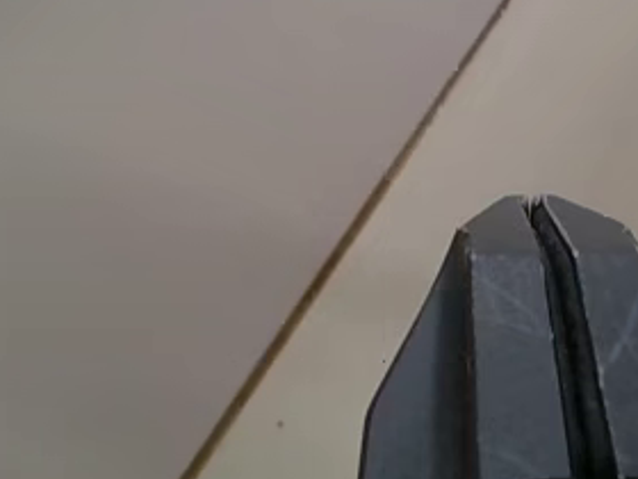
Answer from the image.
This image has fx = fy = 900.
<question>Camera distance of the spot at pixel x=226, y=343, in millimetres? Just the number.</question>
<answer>189</answer>
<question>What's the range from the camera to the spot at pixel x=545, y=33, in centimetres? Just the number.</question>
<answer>21.2</answer>
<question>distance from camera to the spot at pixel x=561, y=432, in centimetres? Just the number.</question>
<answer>6.2</answer>
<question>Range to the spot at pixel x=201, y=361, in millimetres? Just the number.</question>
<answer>188</answer>
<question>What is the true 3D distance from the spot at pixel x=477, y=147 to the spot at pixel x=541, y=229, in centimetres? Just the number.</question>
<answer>11.7</answer>
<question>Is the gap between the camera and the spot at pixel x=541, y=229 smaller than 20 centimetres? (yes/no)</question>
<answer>yes</answer>
